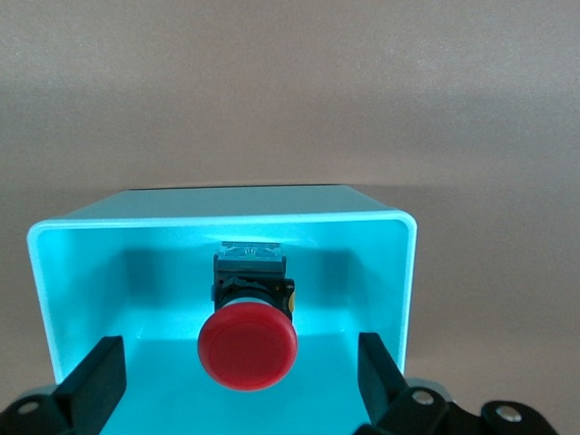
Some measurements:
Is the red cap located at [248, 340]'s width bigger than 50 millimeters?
no
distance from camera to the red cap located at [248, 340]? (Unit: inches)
roughly 5.8 inches
